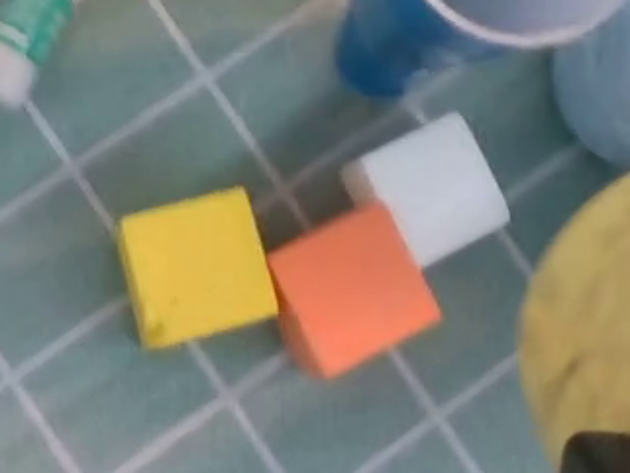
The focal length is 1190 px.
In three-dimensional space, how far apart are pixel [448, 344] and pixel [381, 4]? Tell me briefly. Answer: approx 4.9 in
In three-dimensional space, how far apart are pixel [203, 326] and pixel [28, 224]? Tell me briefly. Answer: approx 2.8 in
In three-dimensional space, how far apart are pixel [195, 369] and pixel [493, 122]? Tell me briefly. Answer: approx 4.7 in
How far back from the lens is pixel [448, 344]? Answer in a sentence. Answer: Its depth is about 14.3 in.
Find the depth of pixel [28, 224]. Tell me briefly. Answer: Depth: 13.6 in.
